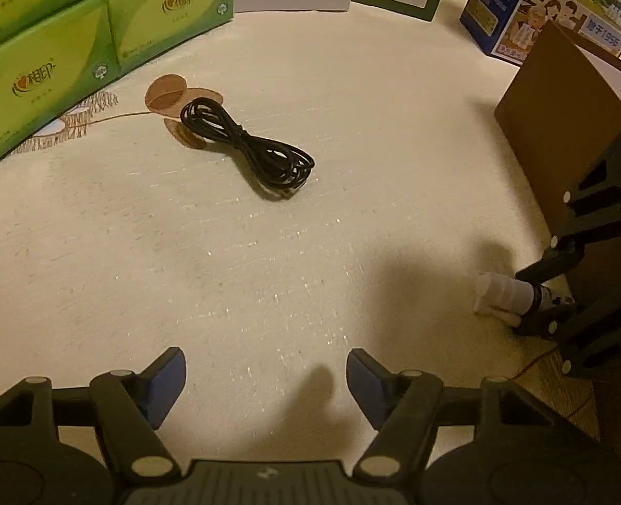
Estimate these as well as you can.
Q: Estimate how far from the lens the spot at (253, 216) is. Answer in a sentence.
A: The distance from the camera to the spot at (253, 216) is 222 mm.
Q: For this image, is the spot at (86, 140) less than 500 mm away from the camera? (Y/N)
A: Y
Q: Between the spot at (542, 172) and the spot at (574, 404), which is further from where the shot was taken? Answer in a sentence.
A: In this photo, of the spot at (574, 404) and the spot at (542, 172), the more distant one is the spot at (542, 172).
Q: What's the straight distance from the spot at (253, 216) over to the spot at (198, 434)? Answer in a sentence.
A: A straight line from the spot at (253, 216) to the spot at (198, 434) would be 123 mm long.
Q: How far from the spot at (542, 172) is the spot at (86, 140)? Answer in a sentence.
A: The estimated distance from the spot at (542, 172) to the spot at (86, 140) is 349 mm.
